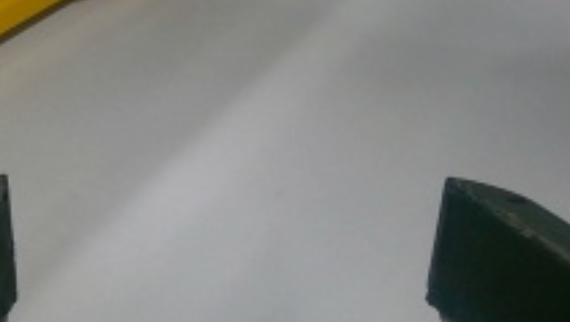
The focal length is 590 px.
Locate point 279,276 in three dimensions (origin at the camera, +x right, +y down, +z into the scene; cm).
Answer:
(-0.3, 4.5, 23.0)

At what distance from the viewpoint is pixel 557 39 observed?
0.394m

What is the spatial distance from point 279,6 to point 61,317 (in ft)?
0.784

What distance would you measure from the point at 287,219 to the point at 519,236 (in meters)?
0.168

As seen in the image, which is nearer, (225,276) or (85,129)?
(225,276)

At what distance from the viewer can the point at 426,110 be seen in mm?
322

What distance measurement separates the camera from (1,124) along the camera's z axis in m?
0.256

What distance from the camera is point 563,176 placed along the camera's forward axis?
30.5 centimetres

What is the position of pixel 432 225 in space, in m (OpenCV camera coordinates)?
(0.060, 0.027, 0.266)

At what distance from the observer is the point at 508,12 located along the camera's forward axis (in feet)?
1.346

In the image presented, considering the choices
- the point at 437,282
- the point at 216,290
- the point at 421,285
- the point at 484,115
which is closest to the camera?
the point at 437,282

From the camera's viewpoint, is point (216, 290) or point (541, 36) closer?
point (216, 290)

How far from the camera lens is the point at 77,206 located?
9.19 inches

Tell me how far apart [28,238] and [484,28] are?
29.8 centimetres

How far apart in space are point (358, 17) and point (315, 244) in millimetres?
180

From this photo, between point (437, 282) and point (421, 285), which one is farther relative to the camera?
point (421, 285)

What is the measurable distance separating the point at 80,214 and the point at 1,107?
0.253ft

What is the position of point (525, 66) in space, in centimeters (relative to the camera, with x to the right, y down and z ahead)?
(13.3, -5.3, 36.7)

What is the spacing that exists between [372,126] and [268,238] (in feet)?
0.302

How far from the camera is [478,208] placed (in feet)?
0.309

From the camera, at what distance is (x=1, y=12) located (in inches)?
11.10

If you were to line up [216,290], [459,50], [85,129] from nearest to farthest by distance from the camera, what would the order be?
[216,290], [85,129], [459,50]

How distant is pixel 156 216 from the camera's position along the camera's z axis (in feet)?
0.780
